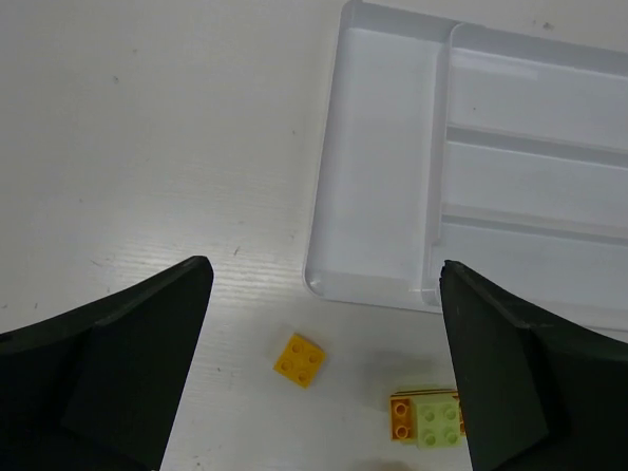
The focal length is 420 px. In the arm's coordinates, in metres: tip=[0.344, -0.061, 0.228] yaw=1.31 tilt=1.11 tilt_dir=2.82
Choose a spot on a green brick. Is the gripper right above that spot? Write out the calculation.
Green brick: pixel (437, 410)
Spot straight below the gripper: (300, 296)
Gap right in the image ≈ 0.100 m
Gap up in the image ≈ -0.082 m
Image right, in the arm's axes = (cos(yaw), sin(yaw)) = (cos(1.31), sin(1.31)) = (0.258, 0.966)
Image up, in the arm's axes = (-sin(yaw), cos(yaw)) = (-0.966, 0.258)
Move = gap right × image right + gap up × image up = 0.100 × (0.258, 0.966) + (-0.082) × (-0.966, 0.258) = (0.105, 0.075) m
New position = tip + move = (0.344, -0.061) + (0.105, 0.075) = (0.449, 0.014) m
Length of the move = √(0.105² + 0.075²) = 0.129 m
Lined up (within 0.02 m)? 0.129 ≥ 0.02, so no
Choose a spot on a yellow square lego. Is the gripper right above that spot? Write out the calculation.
Yellow square lego: pixel (301, 359)
Spot straight below the gripper: (300, 296)
Gap right in the image ≈ 0.001 m
Gap up in the image ≈ -0.050 m
Image right, in the arm's axes = (cos(yaw), sin(yaw)) = (cos(1.31), sin(1.31)) = (0.258, 0.966)
Image up, in the arm's axes = (-sin(yaw), cos(yaw)) = (-0.966, 0.258)
Move = gap right × image right + gap up × image up = 0.001 × (0.258, 0.966) + (-0.050) × (-0.966, 0.258) = (0.049, -0.012) m
New position = tip + move = (0.344, -0.061) + (0.049, -0.012) = (0.393, -0.073) m
Length of the move = √(0.049² + (-0.012)²) = 0.050 m
Lined up (within 0.02 m)? 0.050 ≥ 0.02, so no
